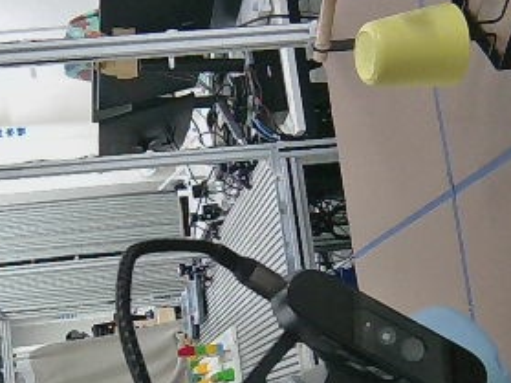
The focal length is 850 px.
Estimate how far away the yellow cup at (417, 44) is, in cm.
76.7
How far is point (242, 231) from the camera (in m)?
2.481
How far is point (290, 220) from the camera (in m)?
2.025
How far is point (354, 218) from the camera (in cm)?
136.9
